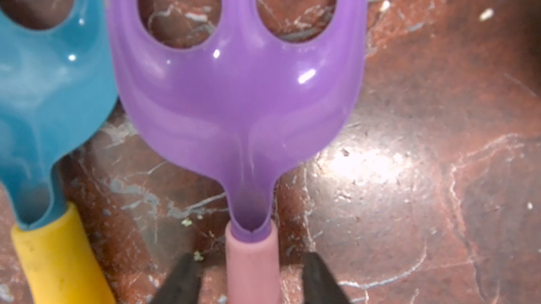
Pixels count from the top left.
up or down in the picture so the gripper points at the purple fork near [233, 101]
=> up
Measure the sideways offset of the purple fork near [233, 101] from the jaws.
=> left 5 millimetres
How far should the end effector advance along its axis to be level with the purple fork near [233, 101]?
=> approximately 5 millimetres
